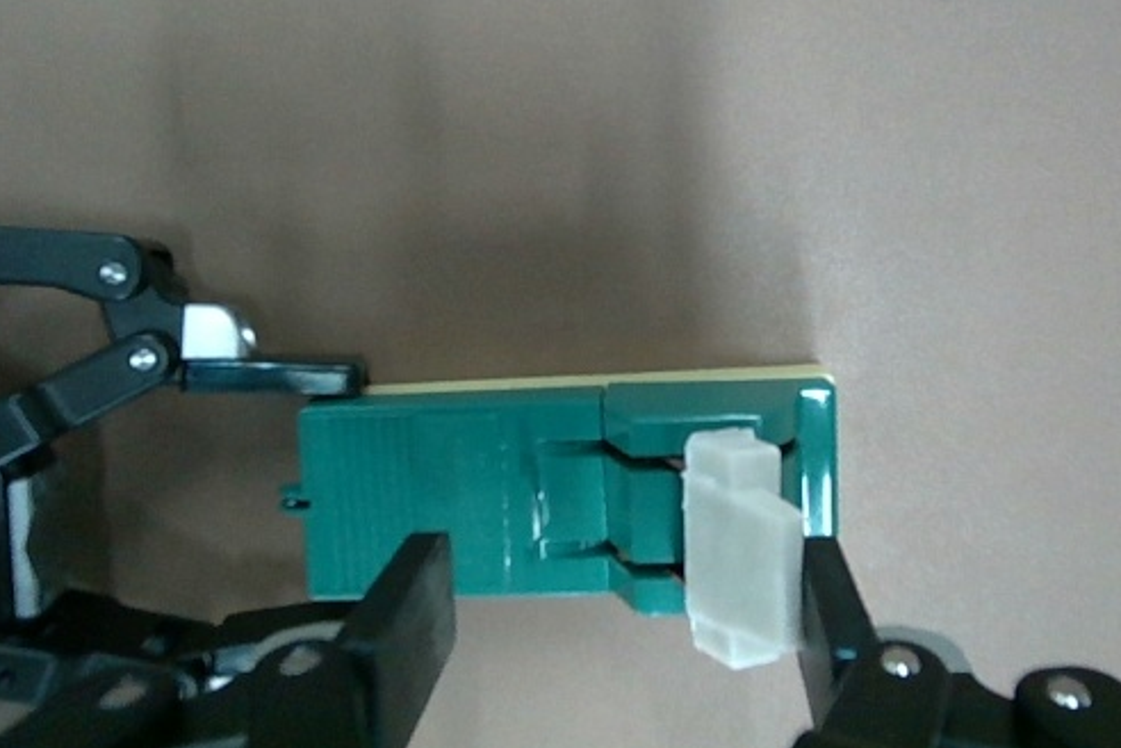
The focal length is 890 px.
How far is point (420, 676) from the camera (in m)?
0.148
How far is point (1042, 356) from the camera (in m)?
0.221
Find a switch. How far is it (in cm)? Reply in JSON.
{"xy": [449, 489], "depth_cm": 19.1}
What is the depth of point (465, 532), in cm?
19.1
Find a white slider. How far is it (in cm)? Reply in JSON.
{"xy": [741, 553], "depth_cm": 15.2}
